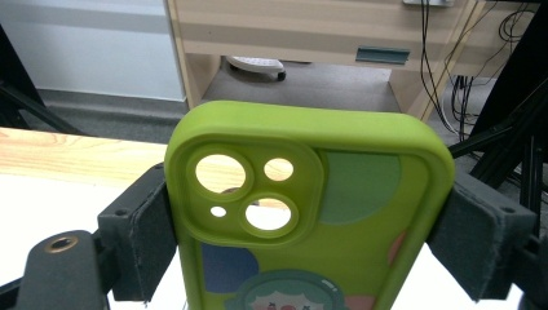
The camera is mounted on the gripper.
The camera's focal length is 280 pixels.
Query: distance from the green phone case at pixel [310, 213] to the spot at [34, 288]?
Options: 6cm | 4cm | 10cm
Result: 6cm
Query: Need the closer of the green phone case at pixel [310, 213] and the spot at [71, 32] to the camera.
Options: the spot at [71, 32] | the green phone case at pixel [310, 213]
Result: the green phone case at pixel [310, 213]
Query: Using depth, how far is the spot at [379, 275] from the spot at [216, 164]?
Options: 8cm | 28cm | 15cm
Result: 28cm
Query: what depth is the spot at [379, 275] at
Options: 9cm | 6cm
Result: 9cm
Query: Which is more close to camera, the spot at [242, 137] or the spot at [216, 164]?
Options: the spot at [242, 137] | the spot at [216, 164]
Result: the spot at [242, 137]
Query: Quick one: depth of the spot at [94, 26]?
Options: 58cm | 124cm
Result: 124cm
Query: The spot at [34, 288] and the spot at [45, 92]: which of them is farther from the lens?
Options: the spot at [34, 288] | the spot at [45, 92]
Result: the spot at [45, 92]
